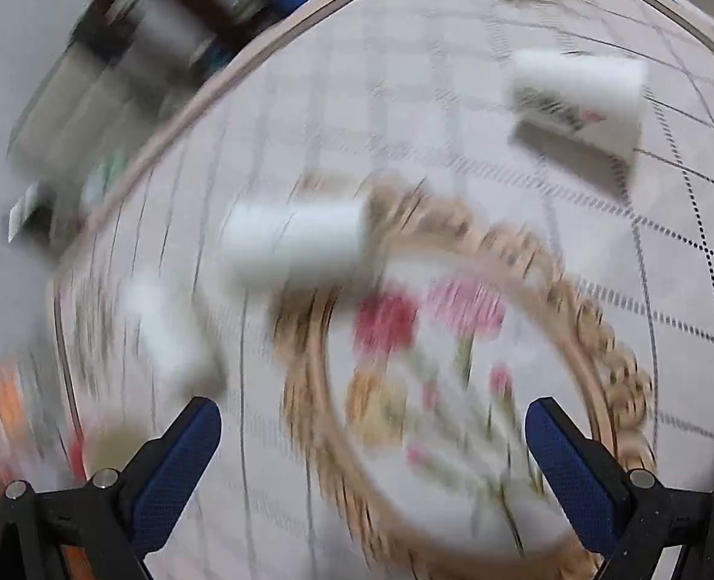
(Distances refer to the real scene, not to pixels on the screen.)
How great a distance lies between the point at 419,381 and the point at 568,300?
0.107 meters

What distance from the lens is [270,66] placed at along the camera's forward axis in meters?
0.359

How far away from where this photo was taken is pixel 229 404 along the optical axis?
0.918 feet

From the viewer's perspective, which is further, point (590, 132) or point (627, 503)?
point (590, 132)

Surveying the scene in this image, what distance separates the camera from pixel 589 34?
0.227m

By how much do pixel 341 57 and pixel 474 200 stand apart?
0.213 meters

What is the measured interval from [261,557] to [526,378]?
249 millimetres

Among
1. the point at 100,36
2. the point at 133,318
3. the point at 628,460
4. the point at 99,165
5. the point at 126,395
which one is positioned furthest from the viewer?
the point at 100,36

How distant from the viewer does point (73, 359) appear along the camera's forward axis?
0.401 m

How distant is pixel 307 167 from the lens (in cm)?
30.0

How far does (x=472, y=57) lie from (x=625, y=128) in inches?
6.26

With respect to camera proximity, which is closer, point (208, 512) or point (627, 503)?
point (627, 503)

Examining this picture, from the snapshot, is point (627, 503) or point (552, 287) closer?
point (627, 503)

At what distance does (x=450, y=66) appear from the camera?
0.270 metres

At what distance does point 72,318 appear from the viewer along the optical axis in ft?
1.377

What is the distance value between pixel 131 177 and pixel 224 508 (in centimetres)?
41.7

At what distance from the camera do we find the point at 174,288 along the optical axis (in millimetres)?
276

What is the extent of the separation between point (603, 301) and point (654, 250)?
53mm

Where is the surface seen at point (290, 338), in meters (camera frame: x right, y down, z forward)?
(-0.049, 0.035, 0.271)

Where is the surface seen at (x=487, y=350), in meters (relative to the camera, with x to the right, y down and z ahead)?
(0.080, 0.037, 0.216)

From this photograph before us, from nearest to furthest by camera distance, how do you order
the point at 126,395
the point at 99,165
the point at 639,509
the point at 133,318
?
the point at 639,509 < the point at 133,318 < the point at 126,395 < the point at 99,165

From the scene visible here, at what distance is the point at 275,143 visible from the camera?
322 mm

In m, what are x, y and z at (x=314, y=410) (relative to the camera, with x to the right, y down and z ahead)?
(-0.030, 0.084, 0.251)
